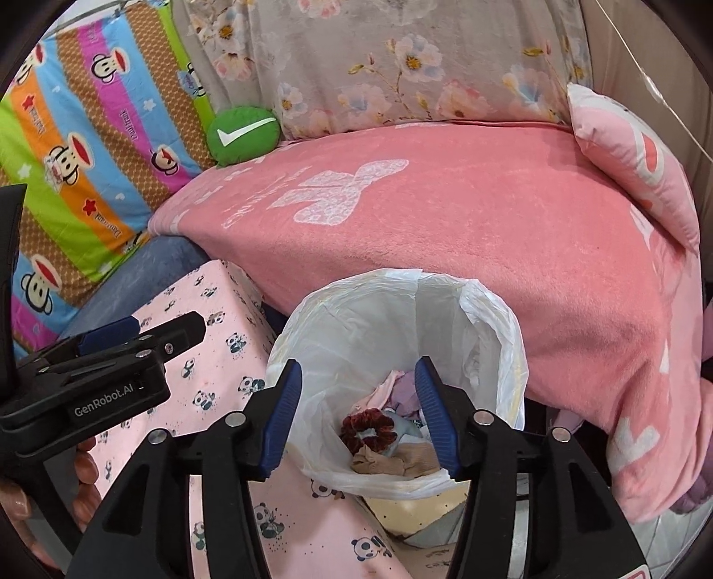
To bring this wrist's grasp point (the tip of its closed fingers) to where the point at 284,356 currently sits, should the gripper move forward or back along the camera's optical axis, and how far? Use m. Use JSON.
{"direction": "forward", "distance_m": 0.149}

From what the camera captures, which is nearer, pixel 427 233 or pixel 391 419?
pixel 427 233

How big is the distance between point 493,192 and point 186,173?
1.199m

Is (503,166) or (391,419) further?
(503,166)

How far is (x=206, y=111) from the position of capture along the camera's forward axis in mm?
919

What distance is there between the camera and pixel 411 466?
1.041 feet

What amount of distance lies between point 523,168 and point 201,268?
2.206 ft

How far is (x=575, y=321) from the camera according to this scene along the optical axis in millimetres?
222

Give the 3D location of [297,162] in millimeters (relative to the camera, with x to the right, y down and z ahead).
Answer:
(-180, -410, 739)

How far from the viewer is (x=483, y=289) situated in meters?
0.259

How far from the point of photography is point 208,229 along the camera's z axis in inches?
22.82

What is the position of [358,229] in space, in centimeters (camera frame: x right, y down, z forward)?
(0.1, -9.7, 37.3)

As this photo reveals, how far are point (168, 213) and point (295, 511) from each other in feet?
3.437

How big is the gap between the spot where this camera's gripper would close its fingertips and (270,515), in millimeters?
172

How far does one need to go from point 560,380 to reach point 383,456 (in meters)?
0.252

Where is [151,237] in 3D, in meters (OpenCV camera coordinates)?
(-0.873, -0.264, 0.903)

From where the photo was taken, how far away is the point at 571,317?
223 millimetres

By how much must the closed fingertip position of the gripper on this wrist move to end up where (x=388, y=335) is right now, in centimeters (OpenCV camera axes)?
(4.1, 1.3, 25.6)

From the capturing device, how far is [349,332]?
36.6cm

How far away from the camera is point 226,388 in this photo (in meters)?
0.283

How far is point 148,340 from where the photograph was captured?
0.103 meters

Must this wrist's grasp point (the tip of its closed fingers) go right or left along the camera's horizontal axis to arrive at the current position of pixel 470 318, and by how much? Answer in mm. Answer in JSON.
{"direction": "right", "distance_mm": 116}

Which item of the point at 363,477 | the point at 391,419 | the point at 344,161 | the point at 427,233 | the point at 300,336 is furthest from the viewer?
the point at 344,161

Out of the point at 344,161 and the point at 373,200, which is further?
the point at 344,161

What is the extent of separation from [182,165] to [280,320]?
2.985ft

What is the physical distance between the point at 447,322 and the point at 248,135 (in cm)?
117.1

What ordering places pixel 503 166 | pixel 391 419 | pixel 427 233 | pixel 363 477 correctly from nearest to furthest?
pixel 363 477
pixel 427 233
pixel 391 419
pixel 503 166
